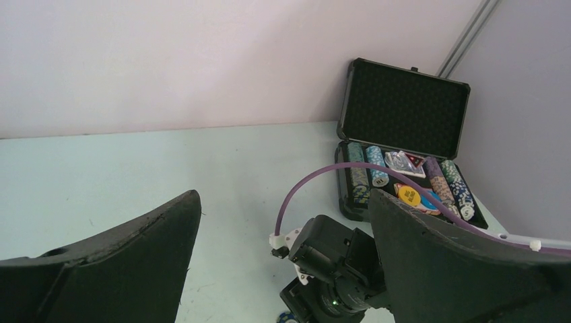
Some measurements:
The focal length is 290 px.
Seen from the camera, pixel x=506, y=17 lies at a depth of 707 mm.
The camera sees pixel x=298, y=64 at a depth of 704 mm.
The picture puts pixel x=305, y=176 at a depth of 693 mm.
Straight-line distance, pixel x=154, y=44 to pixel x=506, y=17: 824 mm.
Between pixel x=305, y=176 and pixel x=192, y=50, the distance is 370 mm.
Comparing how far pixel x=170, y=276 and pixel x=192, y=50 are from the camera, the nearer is pixel x=170, y=276.
